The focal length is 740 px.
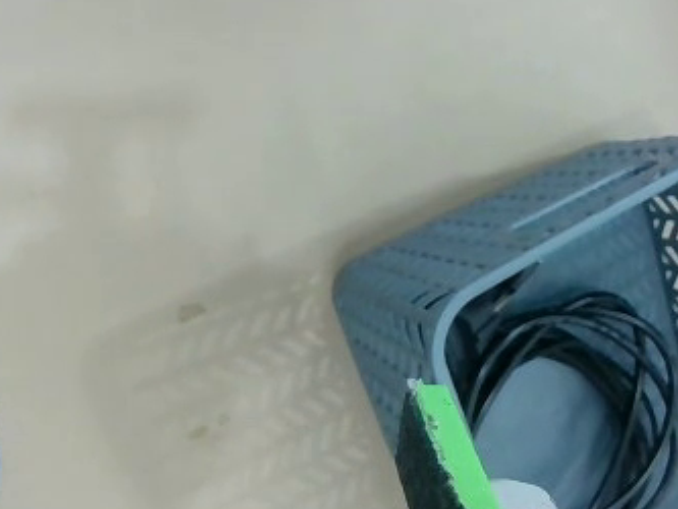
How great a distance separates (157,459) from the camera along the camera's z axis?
1.164 feet

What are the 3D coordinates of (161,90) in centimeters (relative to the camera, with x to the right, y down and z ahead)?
(-8.6, -7.7, 34.4)

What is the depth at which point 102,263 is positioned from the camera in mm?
348

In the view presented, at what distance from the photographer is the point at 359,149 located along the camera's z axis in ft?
1.111

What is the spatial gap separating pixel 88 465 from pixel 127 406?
0.126 ft

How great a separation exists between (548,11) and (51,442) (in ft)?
1.049

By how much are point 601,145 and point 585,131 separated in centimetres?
1.1

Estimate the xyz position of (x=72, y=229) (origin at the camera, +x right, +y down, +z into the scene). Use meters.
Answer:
(-0.128, -0.011, 0.341)

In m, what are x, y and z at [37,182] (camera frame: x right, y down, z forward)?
(-0.143, -0.032, 0.331)

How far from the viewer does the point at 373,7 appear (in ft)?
1.093

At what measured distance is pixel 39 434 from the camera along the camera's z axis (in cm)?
34.4

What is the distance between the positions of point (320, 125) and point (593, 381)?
0.193m

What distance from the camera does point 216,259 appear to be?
34.8cm

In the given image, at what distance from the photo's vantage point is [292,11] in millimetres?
336

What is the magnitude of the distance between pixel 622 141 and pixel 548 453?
0.545 feet

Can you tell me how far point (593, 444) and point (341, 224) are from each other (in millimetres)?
185

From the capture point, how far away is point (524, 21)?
1.074ft

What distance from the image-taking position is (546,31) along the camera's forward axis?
1.072 feet
